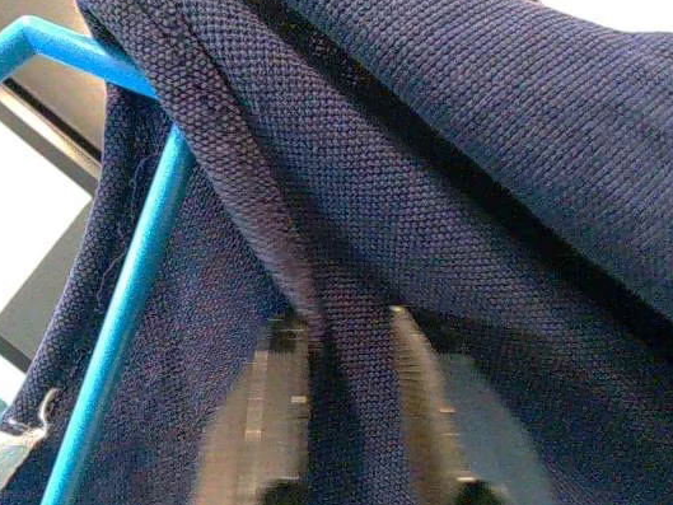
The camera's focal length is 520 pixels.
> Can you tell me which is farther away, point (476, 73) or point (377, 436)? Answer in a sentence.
The more distant is point (377, 436).
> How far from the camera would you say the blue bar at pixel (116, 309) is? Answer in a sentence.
The blue bar at pixel (116, 309) sits about 95 mm away.
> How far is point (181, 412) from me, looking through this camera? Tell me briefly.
108 mm from the camera.
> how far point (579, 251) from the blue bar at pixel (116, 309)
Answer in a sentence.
That's roughly 85 mm.
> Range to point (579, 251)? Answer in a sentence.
I'd estimate 93 mm.
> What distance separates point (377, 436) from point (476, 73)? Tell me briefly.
Somewhere around 69 mm.
